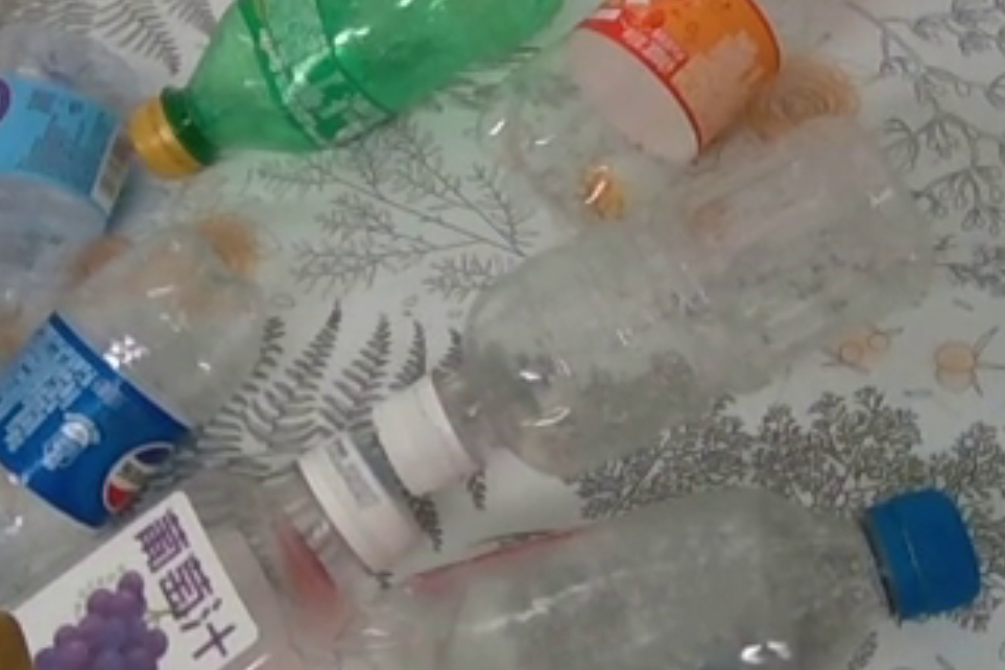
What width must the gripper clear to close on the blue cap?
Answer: 2.2 centimetres
